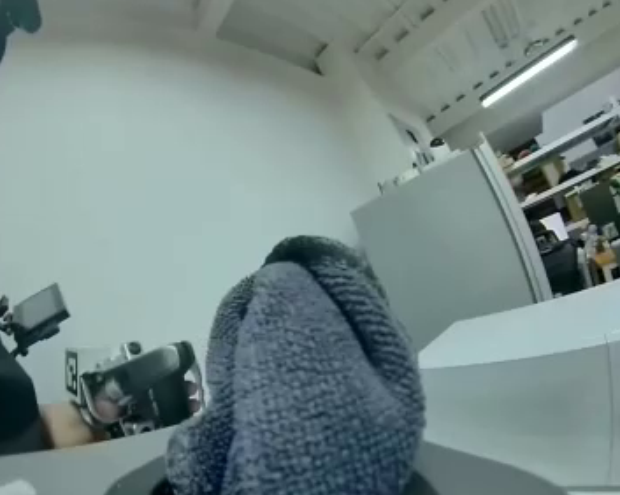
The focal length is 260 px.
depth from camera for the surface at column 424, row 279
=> Approximately 869 mm
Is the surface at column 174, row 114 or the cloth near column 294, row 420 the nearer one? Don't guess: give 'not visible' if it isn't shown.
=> The cloth near column 294, row 420
